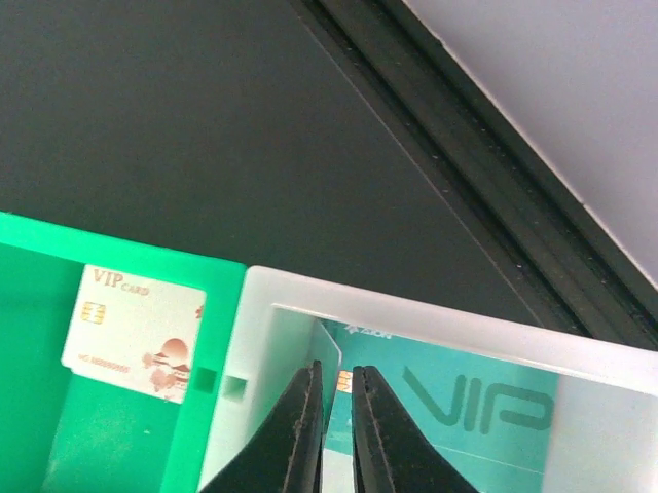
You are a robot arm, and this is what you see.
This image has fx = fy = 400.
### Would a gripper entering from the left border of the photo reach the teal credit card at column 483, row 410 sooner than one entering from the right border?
No.

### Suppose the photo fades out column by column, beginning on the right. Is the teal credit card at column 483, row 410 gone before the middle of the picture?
Yes.

